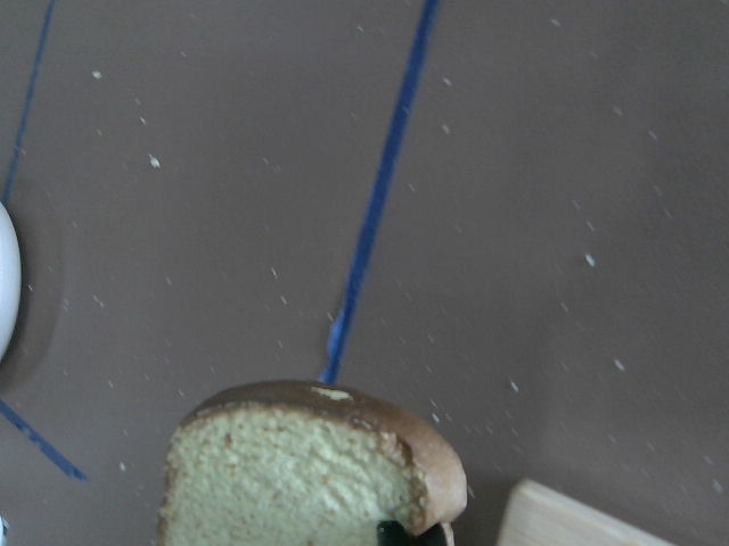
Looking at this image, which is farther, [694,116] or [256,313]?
[256,313]

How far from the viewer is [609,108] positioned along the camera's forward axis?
22.2cm

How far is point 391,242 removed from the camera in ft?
0.897

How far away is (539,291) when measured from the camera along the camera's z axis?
0.761 feet

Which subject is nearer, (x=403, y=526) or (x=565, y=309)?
(x=403, y=526)

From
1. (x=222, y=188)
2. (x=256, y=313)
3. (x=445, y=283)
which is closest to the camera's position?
(x=445, y=283)

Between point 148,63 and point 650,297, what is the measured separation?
14.69 inches

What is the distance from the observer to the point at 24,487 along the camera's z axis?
1.422 feet

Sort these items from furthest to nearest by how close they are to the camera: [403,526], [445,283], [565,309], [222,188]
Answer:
[222,188]
[445,283]
[565,309]
[403,526]

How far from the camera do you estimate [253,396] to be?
0.156 metres

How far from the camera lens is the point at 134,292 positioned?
1.246 feet

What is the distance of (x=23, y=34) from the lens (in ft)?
1.660

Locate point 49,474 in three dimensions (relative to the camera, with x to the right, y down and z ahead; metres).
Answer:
(-0.251, 0.162, 0.416)

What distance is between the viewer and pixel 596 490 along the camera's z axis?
0.696 ft

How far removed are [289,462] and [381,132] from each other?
18.9 cm

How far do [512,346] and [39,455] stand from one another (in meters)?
0.399

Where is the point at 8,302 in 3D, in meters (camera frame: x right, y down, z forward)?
(-0.299, 0.026, 0.440)

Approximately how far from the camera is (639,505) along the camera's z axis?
0.204 meters

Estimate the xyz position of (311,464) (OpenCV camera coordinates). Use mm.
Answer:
(-15, 53, 144)

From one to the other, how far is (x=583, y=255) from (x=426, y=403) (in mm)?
100

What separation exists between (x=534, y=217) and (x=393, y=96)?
10.2 centimetres

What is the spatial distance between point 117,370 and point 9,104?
31.3 cm

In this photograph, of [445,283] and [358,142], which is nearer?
[445,283]
